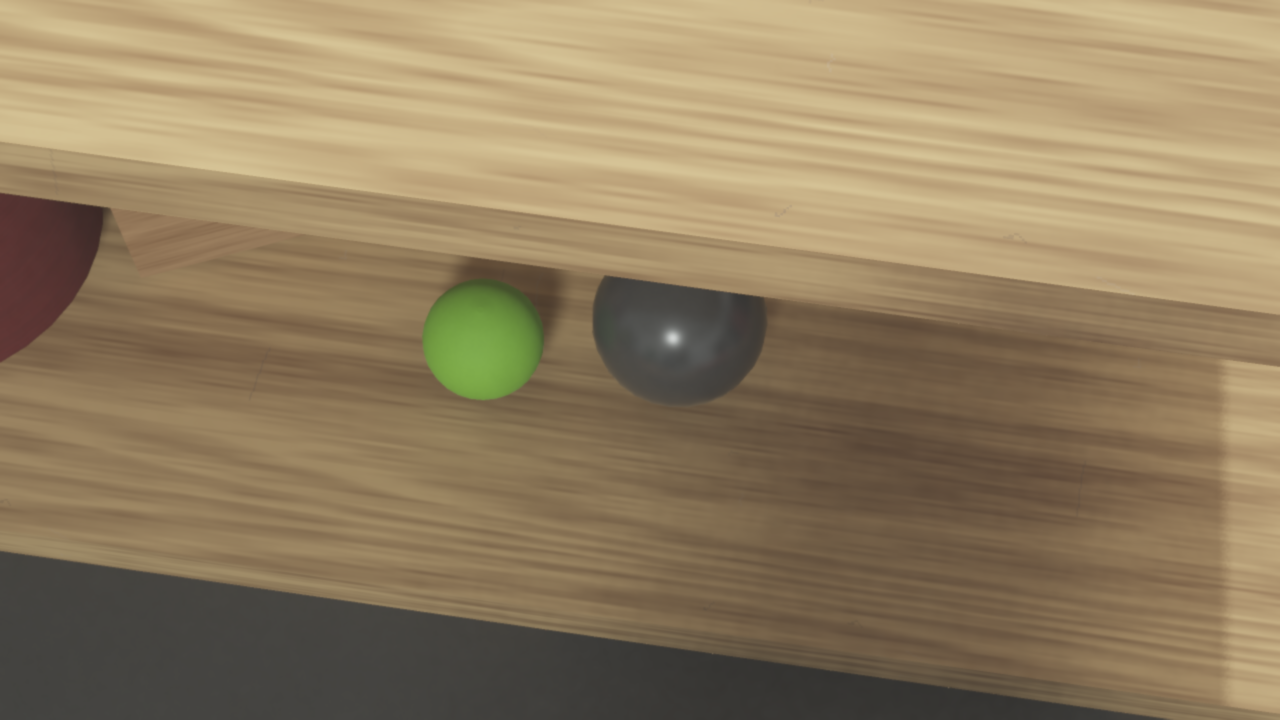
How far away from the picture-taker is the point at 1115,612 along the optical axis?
1.316ft

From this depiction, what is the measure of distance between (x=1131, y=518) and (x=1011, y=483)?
2.8cm

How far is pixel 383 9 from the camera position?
0.27 metres

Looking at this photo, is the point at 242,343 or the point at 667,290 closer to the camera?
the point at 667,290

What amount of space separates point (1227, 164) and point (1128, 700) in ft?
0.57

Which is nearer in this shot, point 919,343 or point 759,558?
point 759,558

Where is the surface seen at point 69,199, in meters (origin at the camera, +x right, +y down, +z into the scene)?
(-0.084, -0.024, 0.266)

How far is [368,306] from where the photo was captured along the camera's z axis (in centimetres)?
43.1

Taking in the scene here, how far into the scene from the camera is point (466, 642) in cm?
40.8

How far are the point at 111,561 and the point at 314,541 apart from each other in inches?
1.91

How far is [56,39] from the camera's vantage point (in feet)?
0.86

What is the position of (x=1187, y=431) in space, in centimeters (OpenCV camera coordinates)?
(12.8, 1.7, 42.2)

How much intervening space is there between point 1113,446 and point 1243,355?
165mm

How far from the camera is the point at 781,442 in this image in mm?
418

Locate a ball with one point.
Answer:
(676, 339)

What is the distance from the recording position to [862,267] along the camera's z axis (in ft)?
0.82

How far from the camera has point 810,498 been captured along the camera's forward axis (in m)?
0.41
